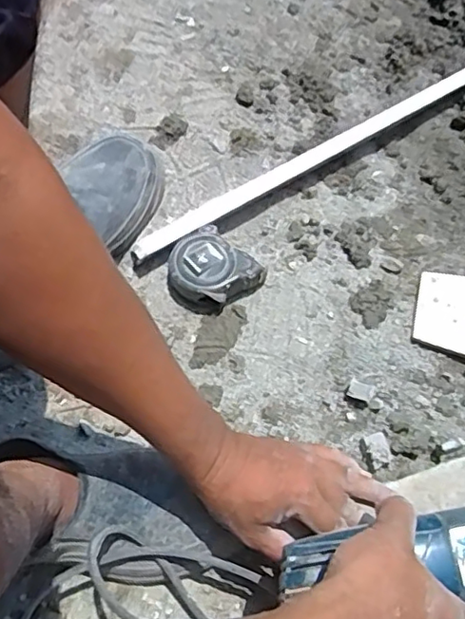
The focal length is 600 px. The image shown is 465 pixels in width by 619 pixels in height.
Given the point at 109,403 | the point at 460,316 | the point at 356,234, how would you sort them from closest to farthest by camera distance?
the point at 109,403
the point at 460,316
the point at 356,234

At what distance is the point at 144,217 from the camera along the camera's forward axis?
2.060ft

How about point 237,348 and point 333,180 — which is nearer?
point 237,348

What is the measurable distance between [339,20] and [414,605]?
68.6 centimetres

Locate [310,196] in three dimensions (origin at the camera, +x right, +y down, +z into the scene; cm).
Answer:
(8.8, -12.1, 66.8)

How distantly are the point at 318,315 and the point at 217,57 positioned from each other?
13.39 inches

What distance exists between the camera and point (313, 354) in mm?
584

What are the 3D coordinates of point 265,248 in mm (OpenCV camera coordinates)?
(37, -62, 639)

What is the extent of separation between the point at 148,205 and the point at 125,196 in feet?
0.086

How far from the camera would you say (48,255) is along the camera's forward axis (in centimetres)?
31.0

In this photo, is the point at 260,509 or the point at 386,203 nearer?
the point at 260,509

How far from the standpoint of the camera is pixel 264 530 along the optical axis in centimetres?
42.0

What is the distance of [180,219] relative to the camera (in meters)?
0.634

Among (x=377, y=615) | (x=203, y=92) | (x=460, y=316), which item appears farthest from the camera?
(x=203, y=92)

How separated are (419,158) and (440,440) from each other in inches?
13.13

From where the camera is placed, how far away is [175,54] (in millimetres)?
727

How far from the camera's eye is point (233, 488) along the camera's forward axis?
41.7 cm

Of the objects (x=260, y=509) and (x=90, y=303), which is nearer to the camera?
(x=90, y=303)

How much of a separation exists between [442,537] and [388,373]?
0.221m

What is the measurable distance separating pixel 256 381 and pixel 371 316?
5.23 inches

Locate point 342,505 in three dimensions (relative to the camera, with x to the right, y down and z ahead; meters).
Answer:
(0.082, 0.145, 0.426)

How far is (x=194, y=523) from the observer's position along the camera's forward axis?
49.3 cm

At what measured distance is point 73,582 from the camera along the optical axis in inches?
20.63
